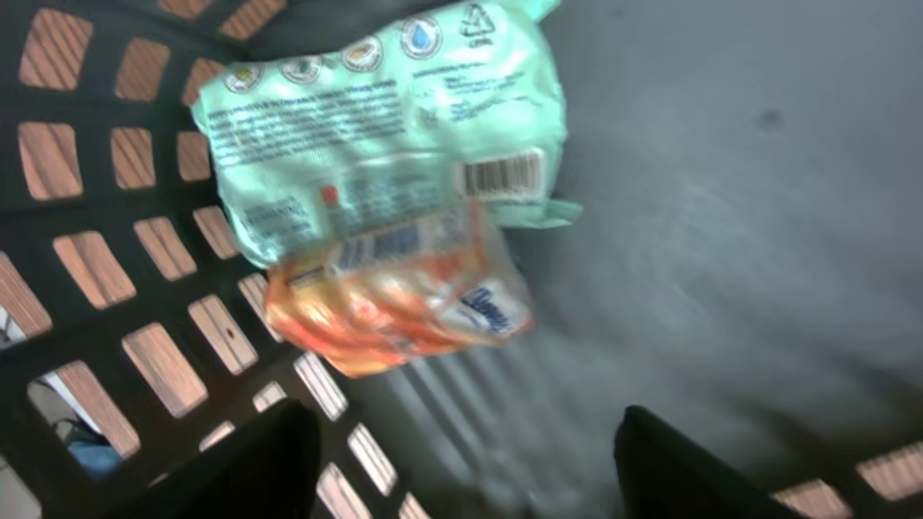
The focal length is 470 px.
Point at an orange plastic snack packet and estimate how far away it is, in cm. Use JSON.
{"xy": [408, 293], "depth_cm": 13.2}
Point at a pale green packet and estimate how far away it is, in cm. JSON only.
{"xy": [398, 124], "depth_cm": 14.7}
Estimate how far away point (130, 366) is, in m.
0.120
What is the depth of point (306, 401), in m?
0.165
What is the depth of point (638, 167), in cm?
16.0
